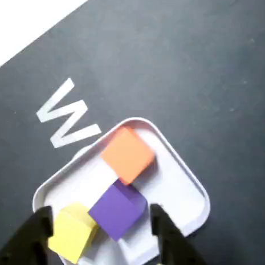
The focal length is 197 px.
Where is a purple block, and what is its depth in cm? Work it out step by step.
Location: (116, 211)
Endpoints: (101, 227), (136, 189)
Size in pixels = sqrt((136 - 101)**2 + (227 - 189)**2) = 52 px
Actual size ~ 3.4 cm
Depth = focal length * actual size / size in pixels = 197 * 3.4 / 52 = 12.9 cm
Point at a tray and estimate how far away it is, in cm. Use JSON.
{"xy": [182, 191], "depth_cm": 13.9}
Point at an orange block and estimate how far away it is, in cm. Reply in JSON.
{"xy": [128, 154], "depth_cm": 12.2}
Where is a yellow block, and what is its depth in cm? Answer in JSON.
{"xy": [73, 230], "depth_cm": 12.2}
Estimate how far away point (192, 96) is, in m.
0.141
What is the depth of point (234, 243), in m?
0.136
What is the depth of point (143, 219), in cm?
14.3
